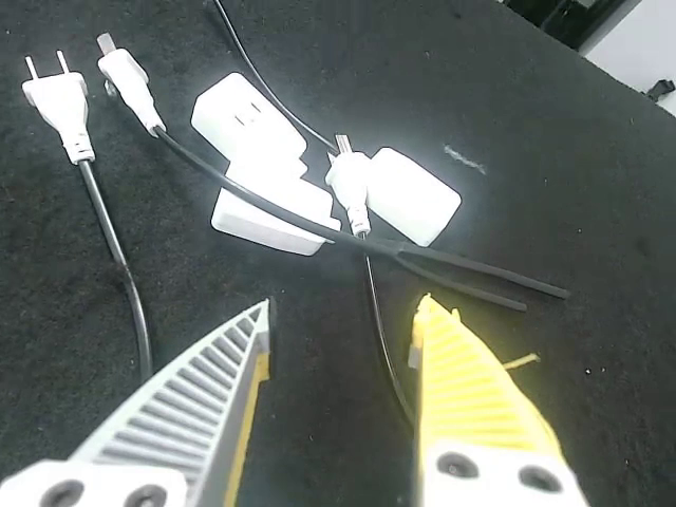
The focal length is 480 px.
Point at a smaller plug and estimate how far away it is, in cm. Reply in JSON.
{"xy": [57, 95], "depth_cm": 20.0}
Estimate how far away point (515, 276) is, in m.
0.248
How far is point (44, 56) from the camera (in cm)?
22.0
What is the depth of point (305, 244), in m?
0.210
